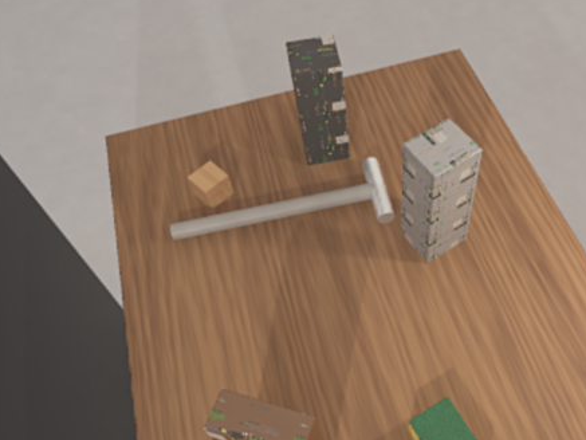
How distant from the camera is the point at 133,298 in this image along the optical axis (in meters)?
0.93

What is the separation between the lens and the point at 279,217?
0.96 metres

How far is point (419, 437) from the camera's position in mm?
729

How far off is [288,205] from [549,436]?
0.48m

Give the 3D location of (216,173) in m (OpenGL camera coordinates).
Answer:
(-0.115, 0.071, -0.979)

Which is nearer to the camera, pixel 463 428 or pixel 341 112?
pixel 463 428

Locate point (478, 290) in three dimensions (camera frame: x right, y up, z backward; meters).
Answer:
(0.260, -0.100, -0.857)

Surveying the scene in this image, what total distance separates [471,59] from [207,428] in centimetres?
180.3

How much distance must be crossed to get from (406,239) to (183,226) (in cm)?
33.3

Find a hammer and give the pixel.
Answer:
(297, 207)

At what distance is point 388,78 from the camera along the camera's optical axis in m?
1.11

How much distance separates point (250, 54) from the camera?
223.8 centimetres

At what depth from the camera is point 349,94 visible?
1102 mm

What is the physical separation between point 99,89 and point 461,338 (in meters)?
1.76

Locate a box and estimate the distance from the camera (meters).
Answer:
[319,98], 0.901 meters

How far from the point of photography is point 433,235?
32.90 inches

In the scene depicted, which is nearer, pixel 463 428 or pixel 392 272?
pixel 463 428

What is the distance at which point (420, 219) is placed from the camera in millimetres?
831
